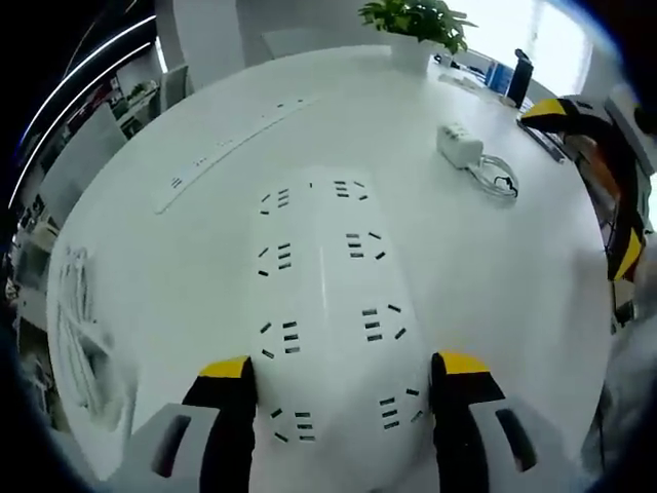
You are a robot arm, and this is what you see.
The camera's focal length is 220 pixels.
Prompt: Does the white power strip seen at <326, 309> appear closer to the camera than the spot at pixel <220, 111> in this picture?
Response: yes

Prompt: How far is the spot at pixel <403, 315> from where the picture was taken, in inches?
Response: 4.2 inches

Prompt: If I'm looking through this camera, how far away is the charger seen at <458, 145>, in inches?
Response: 6.9 inches

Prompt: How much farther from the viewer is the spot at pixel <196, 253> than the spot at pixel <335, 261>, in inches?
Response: 1.5 inches

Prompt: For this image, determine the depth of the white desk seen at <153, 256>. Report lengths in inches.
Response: 6.1 inches

